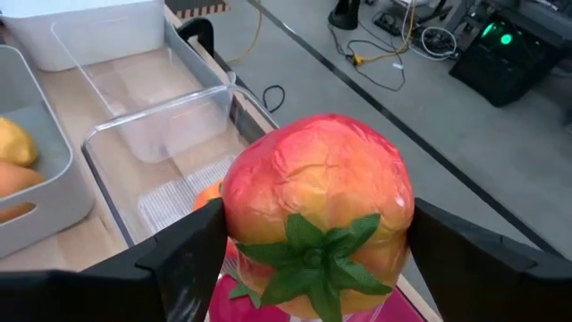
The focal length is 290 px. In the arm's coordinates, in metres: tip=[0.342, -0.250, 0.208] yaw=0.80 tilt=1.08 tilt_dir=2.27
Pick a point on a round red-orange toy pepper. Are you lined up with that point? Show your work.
Round red-orange toy pepper: at (318, 177)
Spot straight below the gripper: (317, 211)
Error right in the picture ≈ -0.007 m
Error up in the picture ≈ -0.004 m
Picture right, in the arm's axes = (cos(yaw), sin(yaw)) = (cos(0.80), sin(0.80)) = (0.697, 0.717)
Picture up, in the arm's axes = (-sin(yaw), cos(yaw)) = (-0.717, 0.697)
Move = error right × picture right + error up × picture up = -0.007 × (0.697, 0.717) + (-0.004) × (-0.717, 0.697) = (-0.002, -0.008) m
New position = tip + move = (0.342, -0.250) + (-0.002, -0.008) = (0.340, -0.258) m
Length of the move = √((-0.002)² + (-0.008)²) = 0.008 m
Lined up (within 0.02 m)? 0.008 < 0.02, so yes
